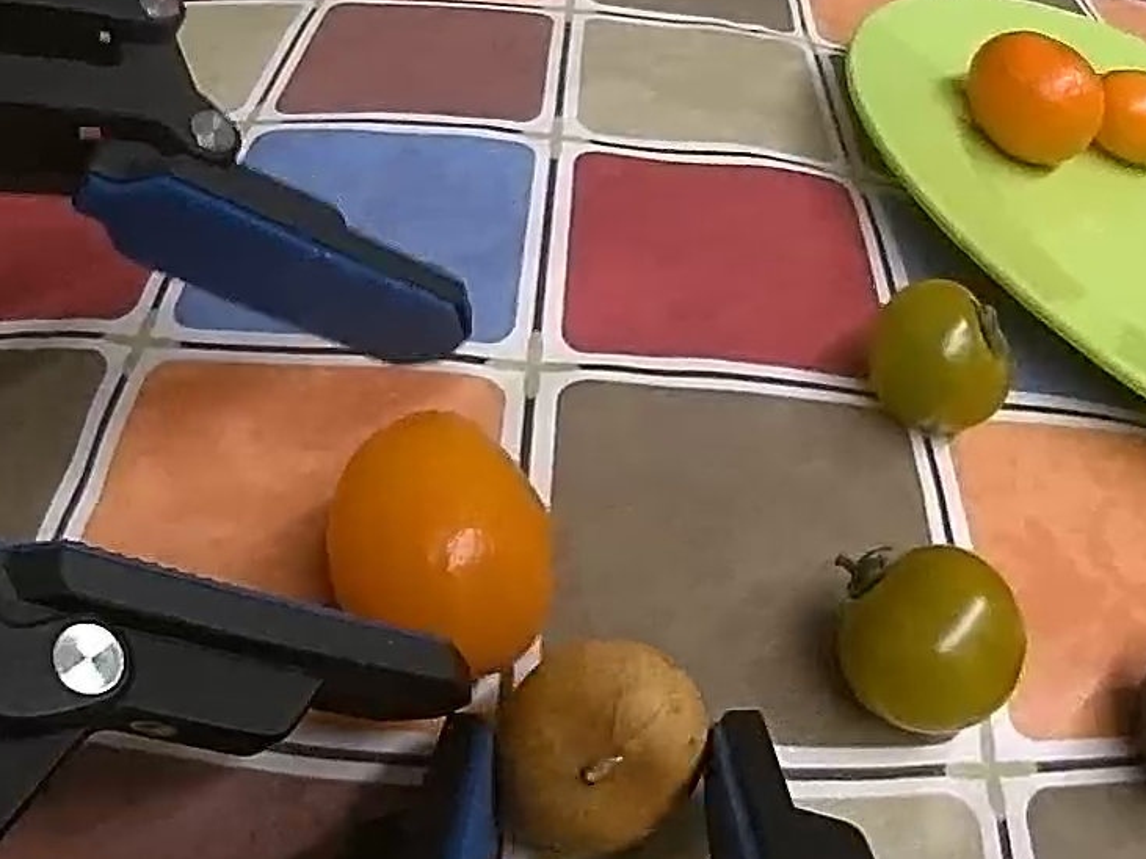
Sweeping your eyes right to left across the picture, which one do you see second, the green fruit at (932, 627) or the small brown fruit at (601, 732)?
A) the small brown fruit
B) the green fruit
A
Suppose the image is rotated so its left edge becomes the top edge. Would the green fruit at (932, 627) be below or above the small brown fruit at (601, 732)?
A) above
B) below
B
